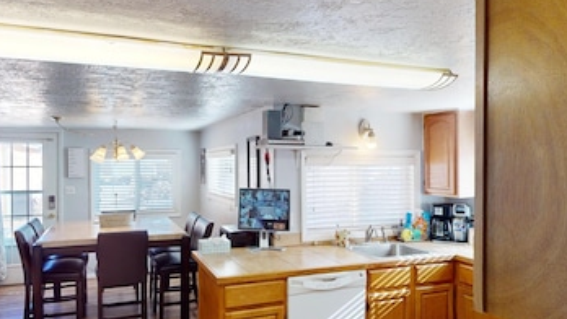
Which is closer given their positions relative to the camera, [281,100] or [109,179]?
[281,100]

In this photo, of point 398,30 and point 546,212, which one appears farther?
point 398,30

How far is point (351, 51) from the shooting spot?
6.28 ft

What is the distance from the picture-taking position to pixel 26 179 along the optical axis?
16.6 feet

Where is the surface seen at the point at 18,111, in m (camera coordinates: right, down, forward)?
(-2.47, -0.44, 3.53)

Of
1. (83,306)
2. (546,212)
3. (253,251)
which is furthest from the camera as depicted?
(83,306)

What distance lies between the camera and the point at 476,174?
2.47 feet

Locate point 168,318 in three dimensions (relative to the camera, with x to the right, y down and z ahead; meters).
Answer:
(-1.21, 1.65, 4.09)

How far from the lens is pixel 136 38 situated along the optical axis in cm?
157

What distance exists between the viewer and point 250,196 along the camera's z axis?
3.36 metres

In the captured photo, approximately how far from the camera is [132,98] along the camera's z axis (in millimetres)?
3044

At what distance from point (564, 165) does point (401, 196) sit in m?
3.59

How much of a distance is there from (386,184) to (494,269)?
3.37m

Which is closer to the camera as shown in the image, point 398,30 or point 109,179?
point 398,30

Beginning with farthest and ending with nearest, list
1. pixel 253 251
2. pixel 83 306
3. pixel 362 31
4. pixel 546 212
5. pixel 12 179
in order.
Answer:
pixel 12 179 → pixel 83 306 → pixel 253 251 → pixel 362 31 → pixel 546 212

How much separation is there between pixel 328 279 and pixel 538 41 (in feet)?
7.69

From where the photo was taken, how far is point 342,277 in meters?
2.83

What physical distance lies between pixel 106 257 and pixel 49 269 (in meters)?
0.65

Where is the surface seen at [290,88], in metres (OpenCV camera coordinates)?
(0.03, -0.48, 2.82)

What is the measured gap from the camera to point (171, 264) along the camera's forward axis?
13.2 ft

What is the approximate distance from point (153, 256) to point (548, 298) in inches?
165

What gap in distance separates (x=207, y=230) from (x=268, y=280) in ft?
4.87

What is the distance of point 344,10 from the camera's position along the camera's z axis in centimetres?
143
